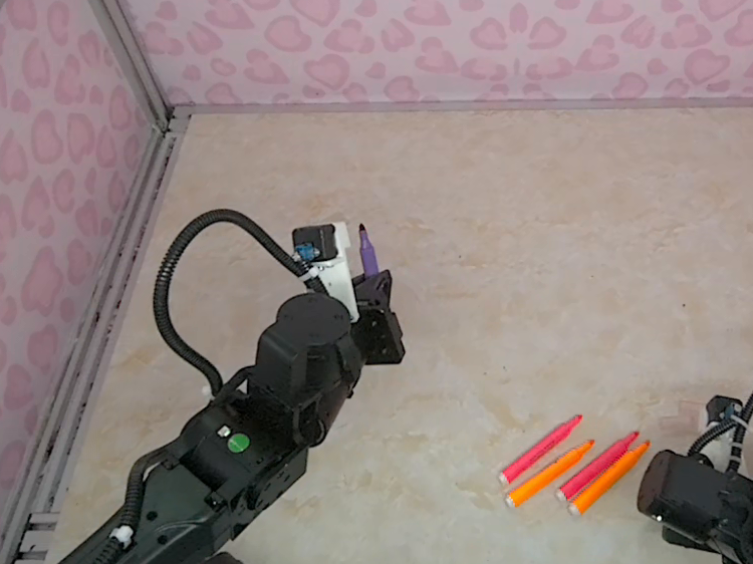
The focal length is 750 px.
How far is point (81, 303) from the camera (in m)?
1.057
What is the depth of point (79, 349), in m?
1.012
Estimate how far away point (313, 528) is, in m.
0.831
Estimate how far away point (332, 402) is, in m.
0.617
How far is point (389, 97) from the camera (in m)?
1.260
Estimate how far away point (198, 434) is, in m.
0.557
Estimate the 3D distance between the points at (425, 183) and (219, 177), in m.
0.321
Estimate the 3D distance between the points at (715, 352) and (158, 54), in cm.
93.5
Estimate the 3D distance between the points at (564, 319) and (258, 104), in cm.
63.5
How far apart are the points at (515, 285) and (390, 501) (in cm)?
31.7
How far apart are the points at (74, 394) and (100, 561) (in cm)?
55.8
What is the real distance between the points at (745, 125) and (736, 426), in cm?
60.1
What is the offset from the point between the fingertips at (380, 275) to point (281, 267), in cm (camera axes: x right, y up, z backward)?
-6.4, 2.7, 14.5
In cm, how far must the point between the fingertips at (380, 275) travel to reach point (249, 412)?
21.7
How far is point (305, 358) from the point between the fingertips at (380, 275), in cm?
22.6
